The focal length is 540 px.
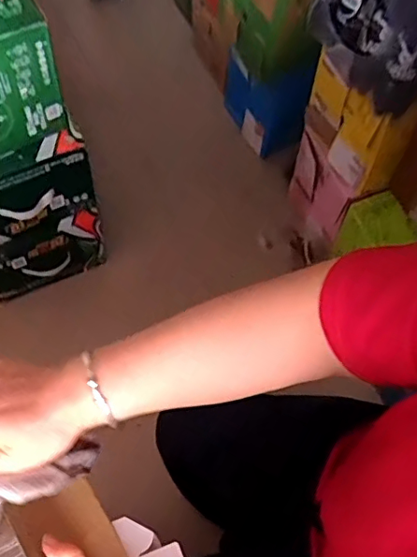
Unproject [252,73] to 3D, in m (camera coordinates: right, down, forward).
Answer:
(0.090, -0.421, 1.330)

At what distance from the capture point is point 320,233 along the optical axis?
4.223 ft

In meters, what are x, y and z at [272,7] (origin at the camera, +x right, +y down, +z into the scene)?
(0.115, -0.488, 1.187)

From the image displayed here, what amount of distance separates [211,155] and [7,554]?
1.359 meters

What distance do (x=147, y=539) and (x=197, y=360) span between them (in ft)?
0.596

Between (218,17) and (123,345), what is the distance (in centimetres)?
120.4

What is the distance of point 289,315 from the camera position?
1.285 ft

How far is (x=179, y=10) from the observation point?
180.8 centimetres

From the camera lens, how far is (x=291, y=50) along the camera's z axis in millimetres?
1155

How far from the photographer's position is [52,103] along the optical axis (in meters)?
1.002

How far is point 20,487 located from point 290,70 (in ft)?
3.367

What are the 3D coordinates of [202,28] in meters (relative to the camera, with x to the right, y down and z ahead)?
(-0.025, -0.613, 1.597)

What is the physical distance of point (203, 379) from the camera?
0.409 m

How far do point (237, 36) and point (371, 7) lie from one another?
0.472 metres

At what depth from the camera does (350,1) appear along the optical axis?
92.5 cm

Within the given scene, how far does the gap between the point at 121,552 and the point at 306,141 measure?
99.8 cm

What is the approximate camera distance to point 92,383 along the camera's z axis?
387 millimetres

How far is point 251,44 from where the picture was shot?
1.283 m
